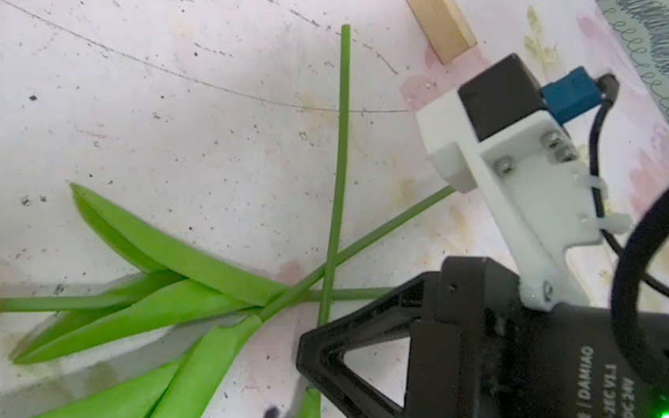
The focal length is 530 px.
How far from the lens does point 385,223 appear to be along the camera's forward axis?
30.5cm

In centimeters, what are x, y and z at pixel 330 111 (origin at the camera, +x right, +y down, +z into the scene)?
(-0.4, -5.3, 30.2)

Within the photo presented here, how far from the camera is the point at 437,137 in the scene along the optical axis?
0.737 feet

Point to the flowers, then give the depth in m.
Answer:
[161, 304], 0.207 m

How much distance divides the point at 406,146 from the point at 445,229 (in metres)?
0.051

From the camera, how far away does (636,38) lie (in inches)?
23.85

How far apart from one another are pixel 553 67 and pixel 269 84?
10.85 inches

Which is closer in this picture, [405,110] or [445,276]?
[445,276]

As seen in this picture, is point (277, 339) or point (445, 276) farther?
point (277, 339)

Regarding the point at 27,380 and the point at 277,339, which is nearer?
the point at 27,380

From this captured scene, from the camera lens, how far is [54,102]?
0.690 feet

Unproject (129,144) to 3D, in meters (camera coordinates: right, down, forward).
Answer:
(-0.092, -0.027, 0.227)

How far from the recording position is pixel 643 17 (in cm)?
59.3

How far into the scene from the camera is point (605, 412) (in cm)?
15.7

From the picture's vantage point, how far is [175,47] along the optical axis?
0.829 feet

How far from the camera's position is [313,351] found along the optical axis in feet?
0.789

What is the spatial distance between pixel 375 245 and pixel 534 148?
0.364 ft

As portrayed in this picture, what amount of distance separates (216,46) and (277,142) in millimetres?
57
